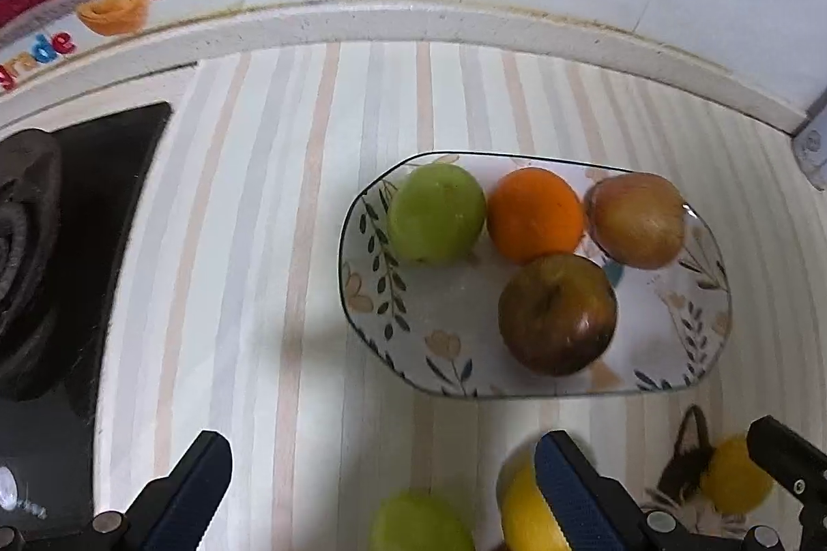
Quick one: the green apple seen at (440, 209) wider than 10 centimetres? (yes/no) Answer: no
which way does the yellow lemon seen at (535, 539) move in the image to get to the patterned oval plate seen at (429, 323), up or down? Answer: up
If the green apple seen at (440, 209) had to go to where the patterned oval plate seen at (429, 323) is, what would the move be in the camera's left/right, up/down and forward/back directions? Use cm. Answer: left by 0.2 centimetres; down by 5.9 centimetres; forward by 3.6 centimetres
